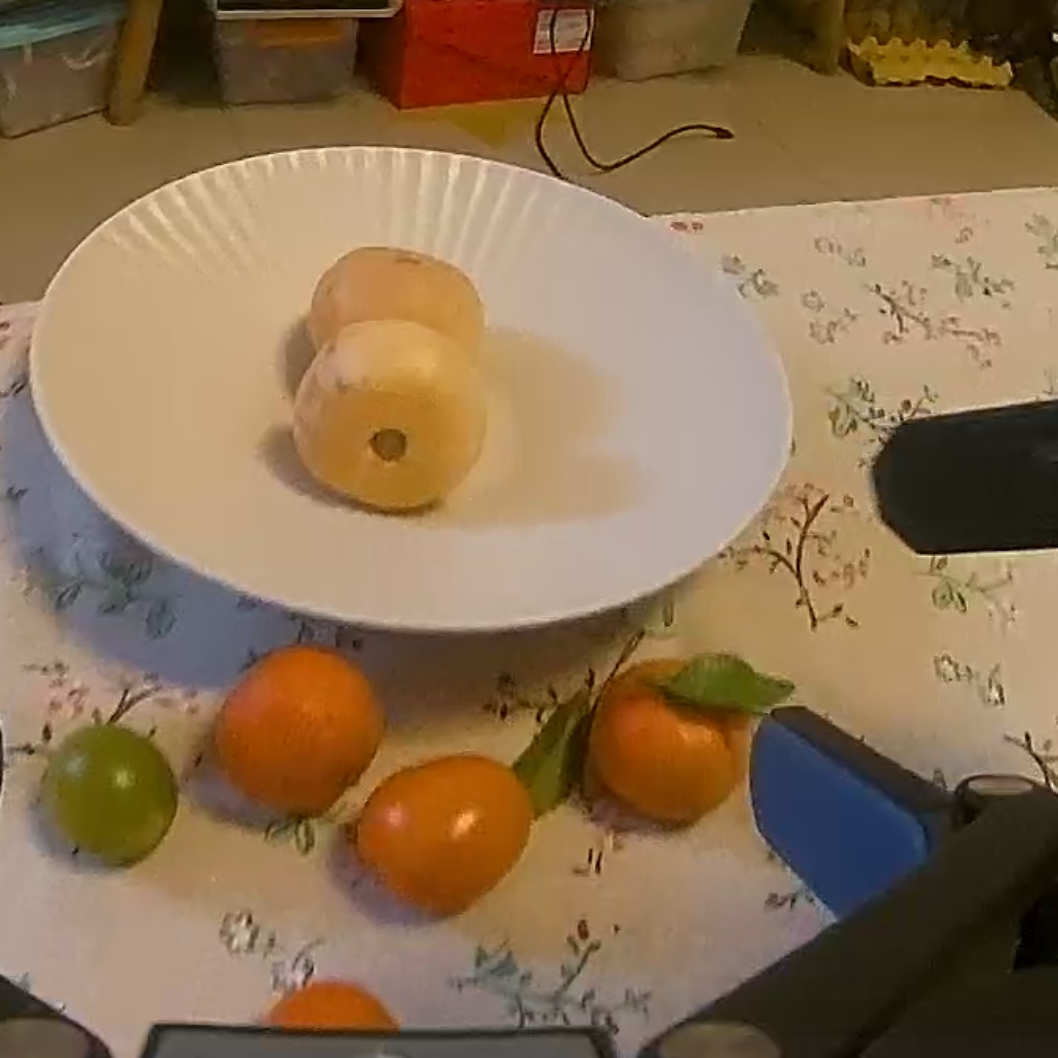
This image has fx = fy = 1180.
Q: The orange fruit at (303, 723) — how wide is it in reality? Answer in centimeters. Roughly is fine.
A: 3
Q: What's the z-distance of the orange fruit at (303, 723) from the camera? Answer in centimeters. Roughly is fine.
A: 24
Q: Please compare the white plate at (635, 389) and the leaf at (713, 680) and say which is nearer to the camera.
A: leaf
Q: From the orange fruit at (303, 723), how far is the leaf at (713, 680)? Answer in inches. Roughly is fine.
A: 4
